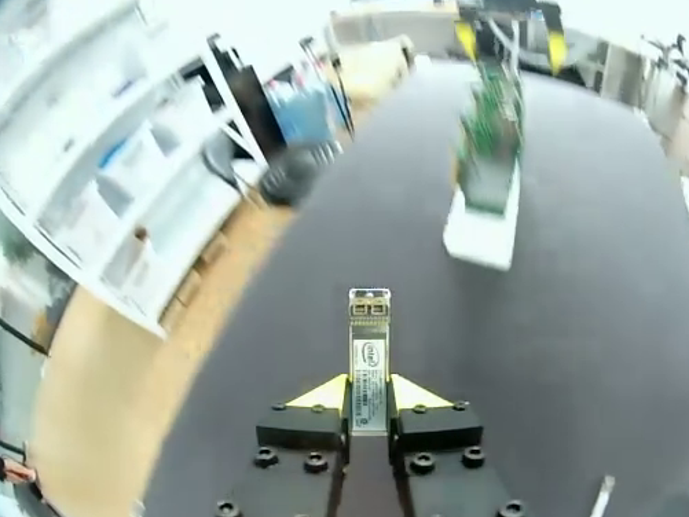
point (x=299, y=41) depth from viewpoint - 1908 mm
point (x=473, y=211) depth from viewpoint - 297 mm
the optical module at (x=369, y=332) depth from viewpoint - 112 mm
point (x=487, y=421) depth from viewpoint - 212 mm
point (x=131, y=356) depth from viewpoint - 1297 mm
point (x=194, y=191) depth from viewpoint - 1671 mm
